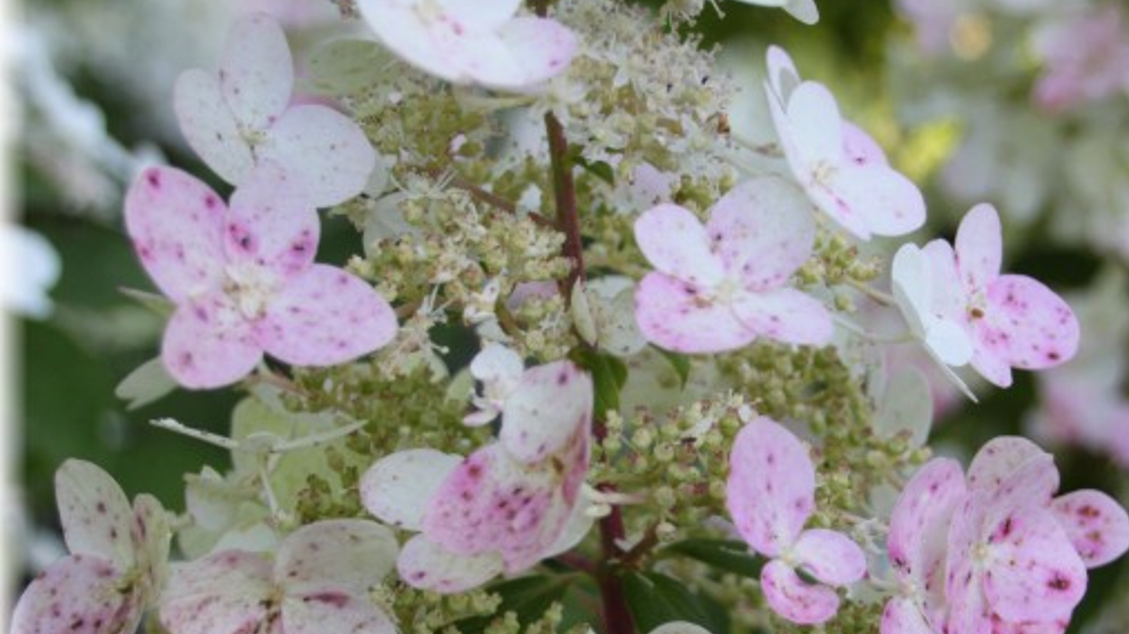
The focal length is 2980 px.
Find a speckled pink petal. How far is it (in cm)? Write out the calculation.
Location: (770, 485)
Edges: (766, 418), (773, 554)
Apparent span = √((773 - 766)² + (554 - 418)²) = 136 px
Actual span ≈ 1.8 cm
Depth = focal length · actual span / apparent span = 2980 · 1.8 / 136 = 39.4 cm
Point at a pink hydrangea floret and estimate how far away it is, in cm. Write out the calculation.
Location: (246, 277)
Edges: (126, 197), (369, 353)
Apparent span = √((369 - 126)² + (353 - 197)²) = 289 px
Actual span ≈ 3.9 cm
Depth = focal length · actual span / apparent span = 2980 · 3.9 / 289 = 40.2 cm
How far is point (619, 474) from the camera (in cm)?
41.1
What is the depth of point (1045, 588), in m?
0.422
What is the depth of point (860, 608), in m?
0.423
